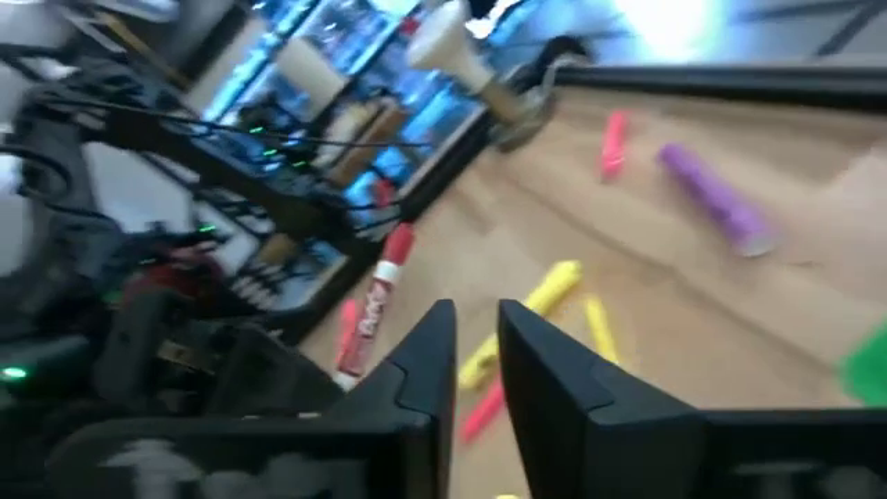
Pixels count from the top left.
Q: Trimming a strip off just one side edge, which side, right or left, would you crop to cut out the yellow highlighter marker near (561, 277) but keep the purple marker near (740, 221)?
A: Left
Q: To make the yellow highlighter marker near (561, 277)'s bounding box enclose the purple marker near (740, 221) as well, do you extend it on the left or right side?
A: Right
